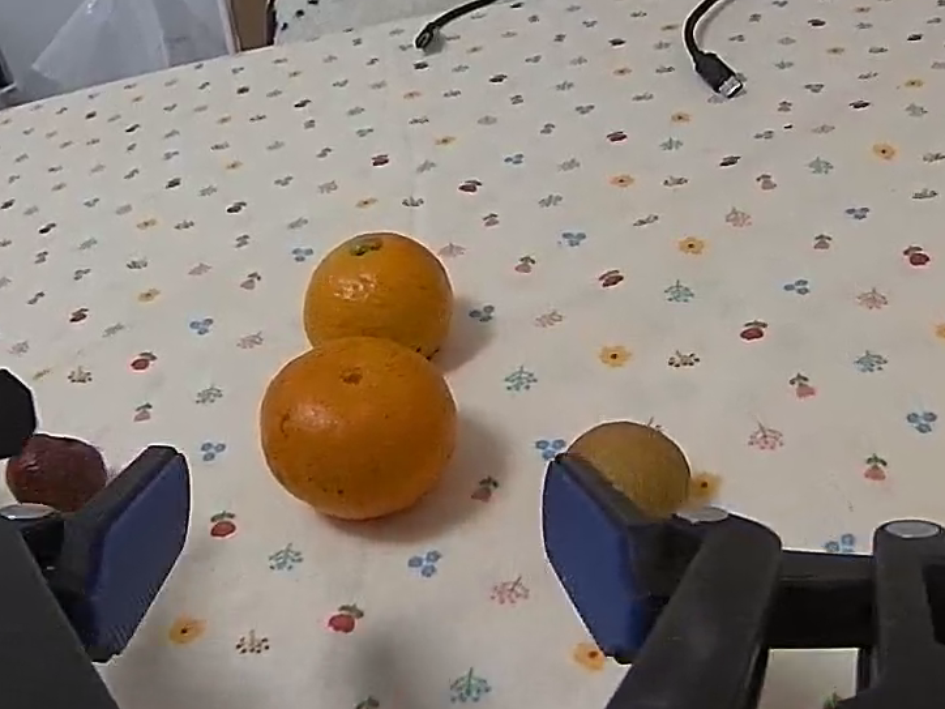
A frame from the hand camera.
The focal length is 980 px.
Operator: Let's figure out how wide the orange at (360, 423) is.
Robot: 43 millimeters
Operator: What distance is the orange at (360, 423) from the camera at?
Robot: 205 millimeters
Operator: Tell me the distance from the viewpoint to the brown fruit at (56, 470).
Robot: 231 millimeters
